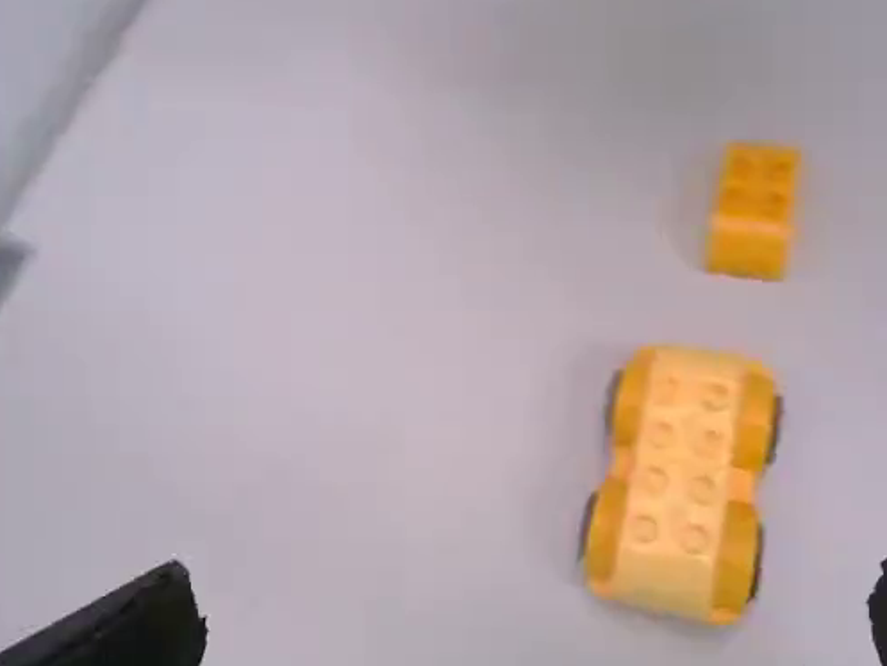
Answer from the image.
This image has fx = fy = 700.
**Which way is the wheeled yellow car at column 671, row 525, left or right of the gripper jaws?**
right

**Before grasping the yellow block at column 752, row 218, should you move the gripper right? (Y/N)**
Y

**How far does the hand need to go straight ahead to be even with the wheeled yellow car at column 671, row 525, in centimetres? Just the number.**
10.6

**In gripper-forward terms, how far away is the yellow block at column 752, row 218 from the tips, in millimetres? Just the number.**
203

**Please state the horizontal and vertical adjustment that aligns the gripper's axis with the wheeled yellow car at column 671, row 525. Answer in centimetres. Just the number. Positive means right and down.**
4.4, 7.8

